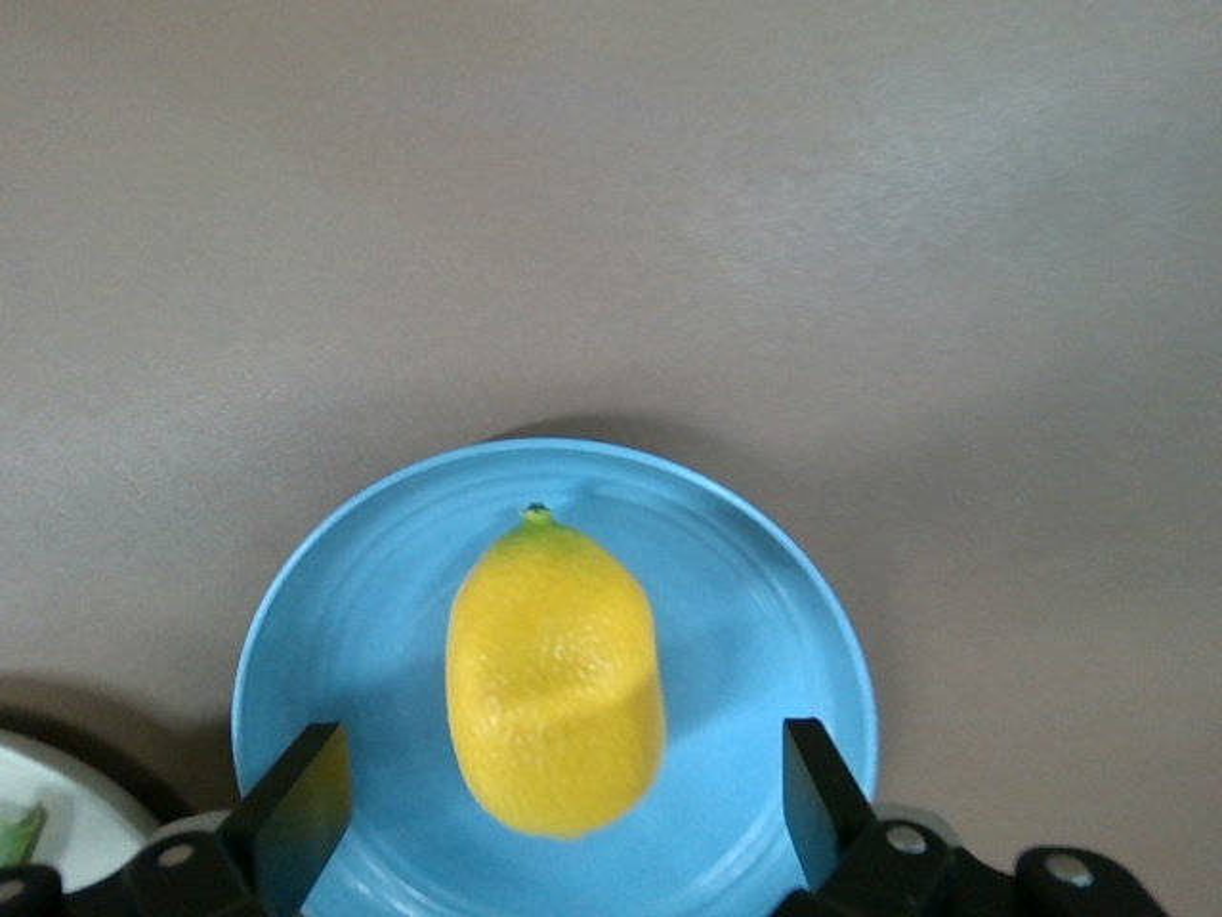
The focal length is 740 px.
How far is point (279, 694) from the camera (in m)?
0.222
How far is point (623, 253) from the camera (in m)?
0.221
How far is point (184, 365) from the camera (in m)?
0.230
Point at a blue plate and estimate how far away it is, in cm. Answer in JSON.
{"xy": [764, 612], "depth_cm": 22.4}
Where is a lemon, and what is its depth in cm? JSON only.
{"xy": [556, 677], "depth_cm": 17.9}
